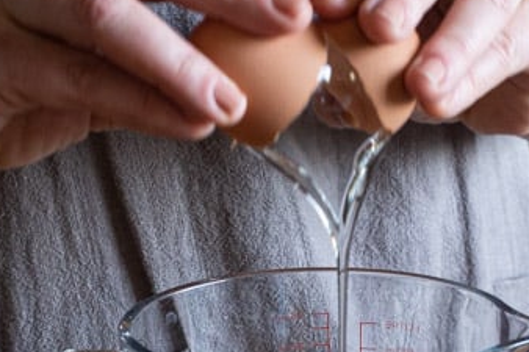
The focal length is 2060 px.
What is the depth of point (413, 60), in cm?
65.0
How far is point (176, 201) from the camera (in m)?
0.845
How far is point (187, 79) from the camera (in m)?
0.620
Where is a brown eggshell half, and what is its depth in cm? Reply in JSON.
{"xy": [265, 74], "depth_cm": 62.5}
